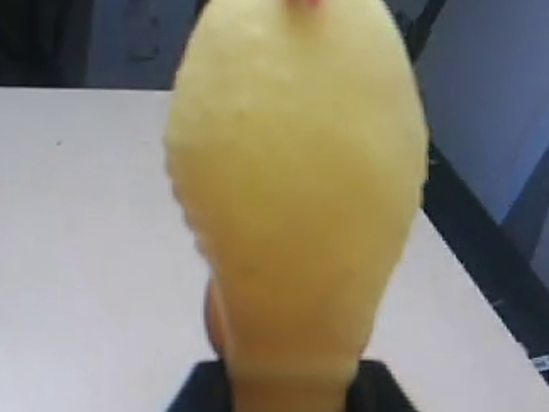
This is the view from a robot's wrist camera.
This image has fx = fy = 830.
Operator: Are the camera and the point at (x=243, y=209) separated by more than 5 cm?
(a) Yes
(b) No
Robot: a
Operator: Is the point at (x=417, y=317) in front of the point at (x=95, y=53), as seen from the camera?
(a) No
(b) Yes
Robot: b
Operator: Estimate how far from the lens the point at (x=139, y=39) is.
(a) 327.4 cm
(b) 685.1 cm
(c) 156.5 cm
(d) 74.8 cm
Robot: c
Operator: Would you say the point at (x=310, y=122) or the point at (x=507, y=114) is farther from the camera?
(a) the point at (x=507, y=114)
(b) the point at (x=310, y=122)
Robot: a
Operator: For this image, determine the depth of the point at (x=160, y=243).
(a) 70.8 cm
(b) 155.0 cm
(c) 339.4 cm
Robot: a
